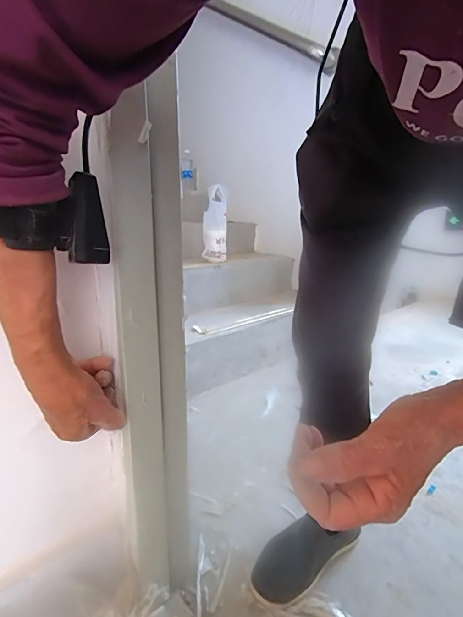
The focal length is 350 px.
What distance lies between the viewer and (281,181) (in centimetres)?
194.2

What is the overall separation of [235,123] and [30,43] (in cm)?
170.1

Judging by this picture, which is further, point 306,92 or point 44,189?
point 306,92

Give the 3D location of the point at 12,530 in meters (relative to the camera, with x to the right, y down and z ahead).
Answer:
(-0.221, 0.225, 0.355)

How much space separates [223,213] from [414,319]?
1.13 meters

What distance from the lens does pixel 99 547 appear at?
406mm

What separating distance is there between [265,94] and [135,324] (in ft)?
5.68

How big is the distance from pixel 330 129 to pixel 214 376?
91.5 centimetres

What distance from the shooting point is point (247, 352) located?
1.26 meters

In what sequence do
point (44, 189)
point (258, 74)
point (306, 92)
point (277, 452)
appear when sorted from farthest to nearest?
point (306, 92) > point (258, 74) > point (277, 452) > point (44, 189)

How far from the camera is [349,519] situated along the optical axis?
0.22 meters

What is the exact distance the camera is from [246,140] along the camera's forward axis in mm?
1764

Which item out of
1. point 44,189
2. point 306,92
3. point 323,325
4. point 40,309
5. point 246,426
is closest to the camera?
point 44,189

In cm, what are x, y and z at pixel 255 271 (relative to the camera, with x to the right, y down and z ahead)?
(11.2, -17.5, 166.7)

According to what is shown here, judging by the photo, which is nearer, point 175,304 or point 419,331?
point 175,304

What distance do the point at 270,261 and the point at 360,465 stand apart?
1559 mm

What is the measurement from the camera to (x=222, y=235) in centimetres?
146.5

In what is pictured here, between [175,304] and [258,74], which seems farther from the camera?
[258,74]

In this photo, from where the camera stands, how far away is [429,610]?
1.616ft

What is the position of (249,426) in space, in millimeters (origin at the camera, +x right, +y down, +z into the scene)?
(47, 310, 920)

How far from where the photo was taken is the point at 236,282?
5.147ft

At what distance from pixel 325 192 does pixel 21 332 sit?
1.228ft

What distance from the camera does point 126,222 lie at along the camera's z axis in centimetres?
33.3
